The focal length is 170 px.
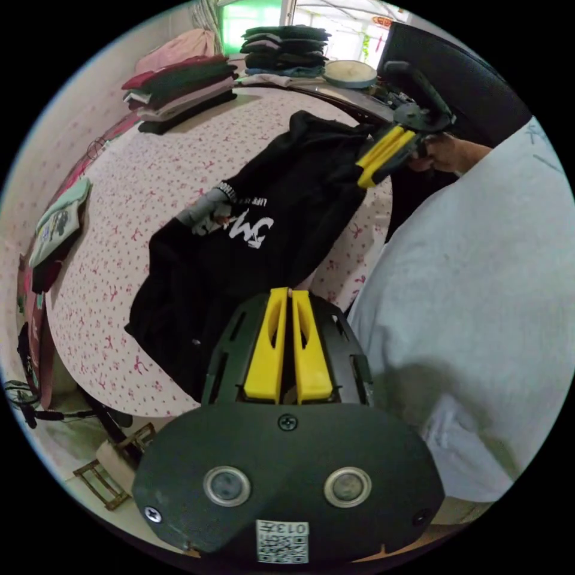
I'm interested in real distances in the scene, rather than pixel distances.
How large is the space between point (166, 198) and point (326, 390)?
1.443ft

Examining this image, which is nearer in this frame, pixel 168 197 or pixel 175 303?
pixel 175 303

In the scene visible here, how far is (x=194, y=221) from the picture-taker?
0.779ft

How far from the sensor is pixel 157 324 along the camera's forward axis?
0.213 m

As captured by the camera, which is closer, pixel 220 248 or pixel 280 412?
pixel 280 412

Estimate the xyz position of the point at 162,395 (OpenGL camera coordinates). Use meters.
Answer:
(-0.216, -0.173, -0.201)

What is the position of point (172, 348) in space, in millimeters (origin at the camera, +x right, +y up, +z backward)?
(-180, -85, -213)

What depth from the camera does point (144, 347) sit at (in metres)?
0.205

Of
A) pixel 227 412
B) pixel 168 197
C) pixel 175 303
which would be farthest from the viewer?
pixel 168 197

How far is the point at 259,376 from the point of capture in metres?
0.066

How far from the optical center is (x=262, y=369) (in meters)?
0.069

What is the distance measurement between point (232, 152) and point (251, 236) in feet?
0.914

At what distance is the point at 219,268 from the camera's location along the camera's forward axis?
0.800 ft

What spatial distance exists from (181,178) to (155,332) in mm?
343

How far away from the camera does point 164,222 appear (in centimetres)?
26.7

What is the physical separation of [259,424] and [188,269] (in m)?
0.248

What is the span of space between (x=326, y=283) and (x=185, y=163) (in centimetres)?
45.6

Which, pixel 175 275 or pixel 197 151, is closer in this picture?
pixel 175 275

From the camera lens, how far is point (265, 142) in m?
0.332

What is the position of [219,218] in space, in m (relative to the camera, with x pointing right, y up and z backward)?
(-0.122, 0.126, -0.259)

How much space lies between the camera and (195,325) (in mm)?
220

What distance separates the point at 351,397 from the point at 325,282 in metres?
0.210

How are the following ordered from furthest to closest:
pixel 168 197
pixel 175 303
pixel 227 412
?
pixel 168 197, pixel 175 303, pixel 227 412
